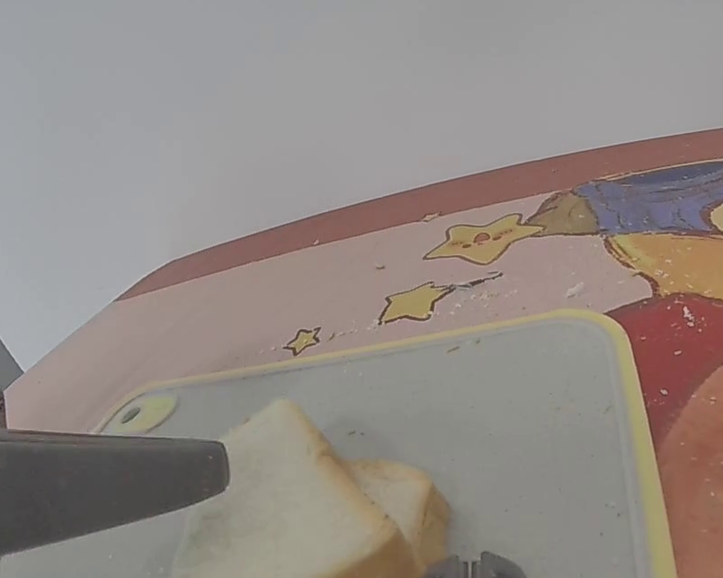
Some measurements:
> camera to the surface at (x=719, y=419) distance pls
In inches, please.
~3.5 in
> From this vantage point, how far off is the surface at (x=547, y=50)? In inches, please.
~12.5 in
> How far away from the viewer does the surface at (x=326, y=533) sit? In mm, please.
~75 mm
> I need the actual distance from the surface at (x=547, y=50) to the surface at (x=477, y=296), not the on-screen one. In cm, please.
~24.2 cm
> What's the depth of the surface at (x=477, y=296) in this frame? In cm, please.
~19.8 cm
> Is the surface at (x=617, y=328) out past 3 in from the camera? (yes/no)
yes
